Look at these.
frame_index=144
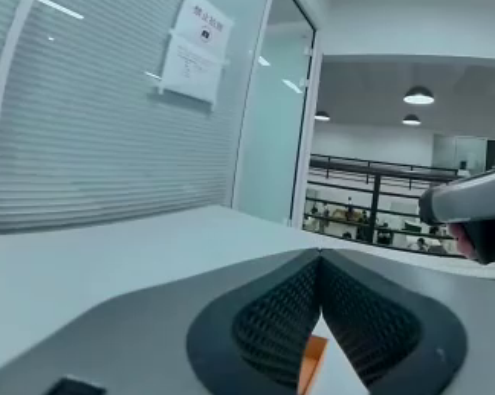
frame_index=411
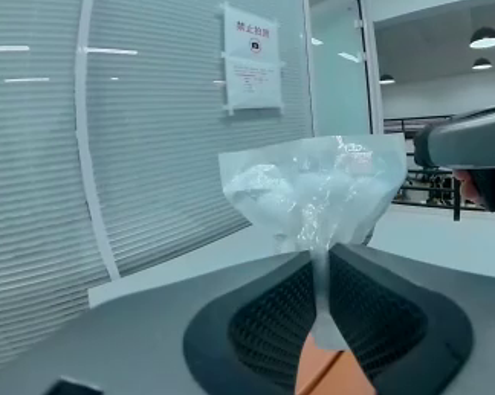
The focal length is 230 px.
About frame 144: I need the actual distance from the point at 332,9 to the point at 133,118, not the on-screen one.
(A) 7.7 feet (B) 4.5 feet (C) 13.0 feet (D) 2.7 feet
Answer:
A
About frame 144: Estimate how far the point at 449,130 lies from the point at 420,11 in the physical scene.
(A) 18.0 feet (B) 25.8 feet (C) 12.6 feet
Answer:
C
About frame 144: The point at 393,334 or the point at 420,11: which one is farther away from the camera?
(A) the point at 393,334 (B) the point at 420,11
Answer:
B
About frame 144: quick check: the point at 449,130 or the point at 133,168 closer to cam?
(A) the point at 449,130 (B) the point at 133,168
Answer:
B
